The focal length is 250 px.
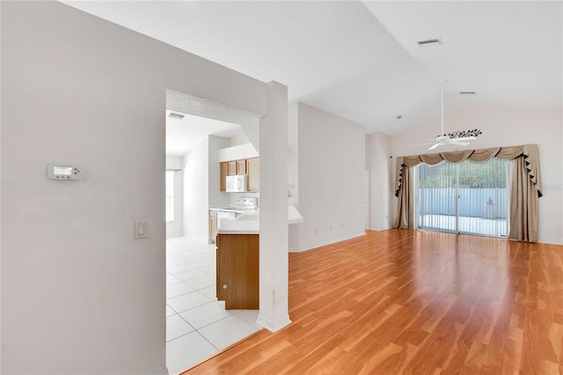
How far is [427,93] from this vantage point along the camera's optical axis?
5.98 metres

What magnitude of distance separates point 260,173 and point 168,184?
6122 millimetres

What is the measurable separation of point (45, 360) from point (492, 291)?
4.58 m

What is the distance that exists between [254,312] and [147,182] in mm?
1955

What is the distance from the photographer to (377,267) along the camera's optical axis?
14.4 feet

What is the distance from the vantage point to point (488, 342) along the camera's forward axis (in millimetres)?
2246

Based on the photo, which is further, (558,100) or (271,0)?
(558,100)

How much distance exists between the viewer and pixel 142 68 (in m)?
1.68

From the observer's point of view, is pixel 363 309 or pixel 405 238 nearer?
pixel 363 309

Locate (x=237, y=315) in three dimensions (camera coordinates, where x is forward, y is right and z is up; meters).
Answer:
(2.79, -0.49, -1.43)

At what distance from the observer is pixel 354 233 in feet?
23.1

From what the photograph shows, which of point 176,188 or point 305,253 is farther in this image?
point 176,188

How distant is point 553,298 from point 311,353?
10.8 feet

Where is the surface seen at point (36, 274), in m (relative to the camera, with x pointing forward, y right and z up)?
(1.36, -1.33, -0.47)

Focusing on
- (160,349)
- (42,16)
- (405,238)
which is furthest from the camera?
(405,238)

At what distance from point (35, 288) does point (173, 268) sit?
3.30 meters

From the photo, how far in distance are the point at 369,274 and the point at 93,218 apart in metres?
3.78

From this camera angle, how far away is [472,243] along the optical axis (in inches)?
246

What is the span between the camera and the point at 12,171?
128 centimetres

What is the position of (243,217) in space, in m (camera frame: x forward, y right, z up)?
(3.94, -0.60, -0.48)

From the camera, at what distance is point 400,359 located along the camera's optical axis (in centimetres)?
203

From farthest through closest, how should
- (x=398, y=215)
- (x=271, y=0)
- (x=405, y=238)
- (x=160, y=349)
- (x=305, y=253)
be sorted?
(x=398, y=215)
(x=405, y=238)
(x=305, y=253)
(x=271, y=0)
(x=160, y=349)

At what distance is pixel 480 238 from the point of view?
6746mm
